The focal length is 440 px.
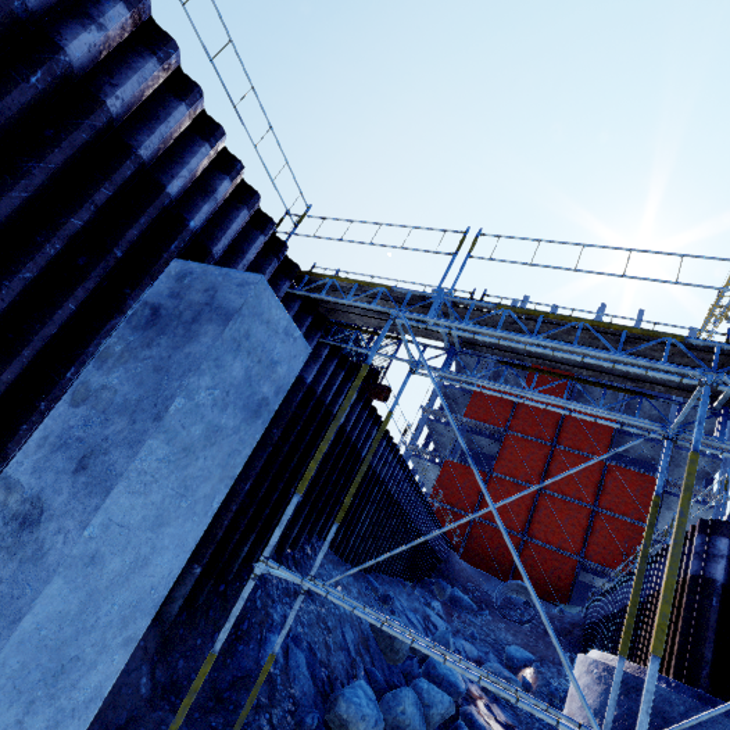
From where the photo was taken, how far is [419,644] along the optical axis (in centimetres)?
430

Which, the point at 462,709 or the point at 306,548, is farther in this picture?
the point at 462,709

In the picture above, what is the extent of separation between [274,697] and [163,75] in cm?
914

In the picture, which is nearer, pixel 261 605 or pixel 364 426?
pixel 261 605

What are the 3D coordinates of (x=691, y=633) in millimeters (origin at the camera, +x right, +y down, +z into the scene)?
(6175, 5086, 8071)

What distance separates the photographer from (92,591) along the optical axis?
165 centimetres

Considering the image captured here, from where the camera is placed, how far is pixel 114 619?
177 centimetres

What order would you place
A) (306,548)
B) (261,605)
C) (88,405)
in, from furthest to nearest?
(306,548) > (261,605) > (88,405)

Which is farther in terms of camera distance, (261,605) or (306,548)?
(306,548)

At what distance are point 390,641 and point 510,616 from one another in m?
15.0

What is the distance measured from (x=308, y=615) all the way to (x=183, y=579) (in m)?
3.16

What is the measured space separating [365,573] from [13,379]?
12.9 metres

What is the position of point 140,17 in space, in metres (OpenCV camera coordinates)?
(-2.40, -3.71, 5.01)

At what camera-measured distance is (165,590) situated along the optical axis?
1978mm

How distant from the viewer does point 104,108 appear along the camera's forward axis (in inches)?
188

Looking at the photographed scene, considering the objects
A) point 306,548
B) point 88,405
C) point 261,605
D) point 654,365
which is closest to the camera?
point 88,405

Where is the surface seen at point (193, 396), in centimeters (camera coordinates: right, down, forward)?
(-73, 14, 188)

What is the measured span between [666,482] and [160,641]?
1465 inches

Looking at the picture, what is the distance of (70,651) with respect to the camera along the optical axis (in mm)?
1622

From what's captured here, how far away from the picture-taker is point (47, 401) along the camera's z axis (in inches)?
191

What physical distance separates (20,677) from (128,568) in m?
0.45

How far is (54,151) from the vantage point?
14.7 feet

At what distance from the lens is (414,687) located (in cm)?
1028
